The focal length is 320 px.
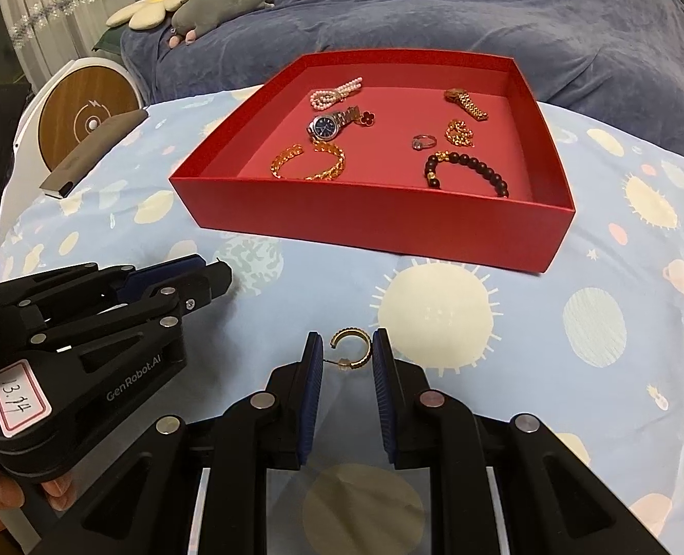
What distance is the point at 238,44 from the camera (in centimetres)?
71.1

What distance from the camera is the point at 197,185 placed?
179 mm

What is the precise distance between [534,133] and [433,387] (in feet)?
0.600

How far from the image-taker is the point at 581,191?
0.185 meters

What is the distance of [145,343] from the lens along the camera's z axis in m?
0.086

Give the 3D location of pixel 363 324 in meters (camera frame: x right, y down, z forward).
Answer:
(0.011, 0.024, 0.161)

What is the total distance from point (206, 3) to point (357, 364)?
1.267 meters

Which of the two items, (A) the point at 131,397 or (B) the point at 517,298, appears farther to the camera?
(B) the point at 517,298

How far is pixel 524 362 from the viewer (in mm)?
134

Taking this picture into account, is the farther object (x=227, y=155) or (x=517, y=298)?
(x=227, y=155)

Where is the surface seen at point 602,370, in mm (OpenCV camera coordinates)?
(136, 52, 119)

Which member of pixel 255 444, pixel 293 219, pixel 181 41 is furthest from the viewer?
pixel 181 41

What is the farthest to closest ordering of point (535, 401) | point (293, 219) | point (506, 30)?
point (506, 30) → point (293, 219) → point (535, 401)

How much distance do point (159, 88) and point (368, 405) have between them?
126.5cm

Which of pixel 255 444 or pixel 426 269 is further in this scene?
pixel 426 269

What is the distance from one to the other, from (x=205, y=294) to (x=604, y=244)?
24.5 centimetres

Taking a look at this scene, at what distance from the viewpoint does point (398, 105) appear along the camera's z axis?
28.0 centimetres

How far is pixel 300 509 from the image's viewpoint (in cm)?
11.2

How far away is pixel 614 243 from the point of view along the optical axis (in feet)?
0.515

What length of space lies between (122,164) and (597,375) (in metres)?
0.509

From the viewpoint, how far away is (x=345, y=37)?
618mm

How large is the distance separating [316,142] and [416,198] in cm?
14.4

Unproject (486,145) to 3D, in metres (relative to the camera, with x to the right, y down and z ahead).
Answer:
(0.119, -0.107, 0.225)
